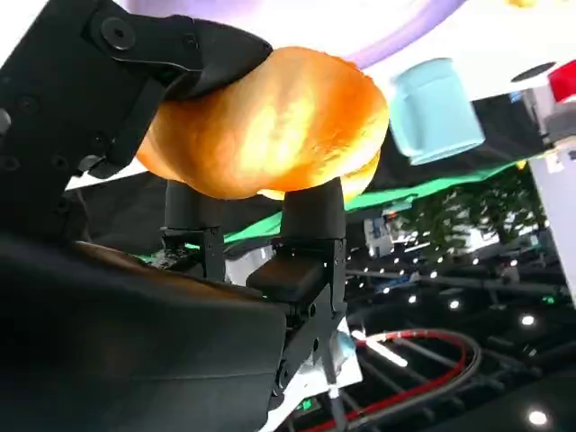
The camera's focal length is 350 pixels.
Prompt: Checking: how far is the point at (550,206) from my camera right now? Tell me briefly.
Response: Estimated at 2306mm.

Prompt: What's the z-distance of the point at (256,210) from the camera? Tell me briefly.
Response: Estimated at 826mm.

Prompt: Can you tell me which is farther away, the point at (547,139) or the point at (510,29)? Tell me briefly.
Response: Looks like the point at (547,139).

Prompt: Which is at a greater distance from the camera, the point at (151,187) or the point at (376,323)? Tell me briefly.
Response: The point at (376,323), by depth.

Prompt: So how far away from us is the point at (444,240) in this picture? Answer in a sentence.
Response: It's roughly 4066mm from the lens.

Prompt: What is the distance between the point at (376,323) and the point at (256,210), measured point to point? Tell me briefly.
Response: Close to 5550mm.

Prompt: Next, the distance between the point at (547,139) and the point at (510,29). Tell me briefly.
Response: approx 714mm

